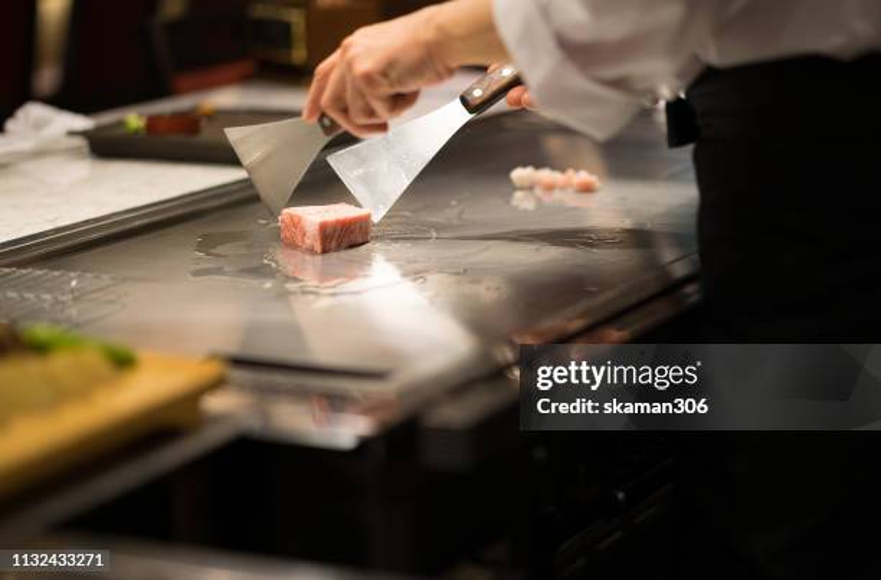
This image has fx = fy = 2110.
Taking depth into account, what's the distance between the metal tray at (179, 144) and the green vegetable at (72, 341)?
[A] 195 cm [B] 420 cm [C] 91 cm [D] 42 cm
C
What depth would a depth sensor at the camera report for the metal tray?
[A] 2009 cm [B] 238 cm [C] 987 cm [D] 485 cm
B
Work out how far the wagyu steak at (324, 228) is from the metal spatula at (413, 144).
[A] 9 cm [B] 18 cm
B
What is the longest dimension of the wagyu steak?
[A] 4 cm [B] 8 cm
B
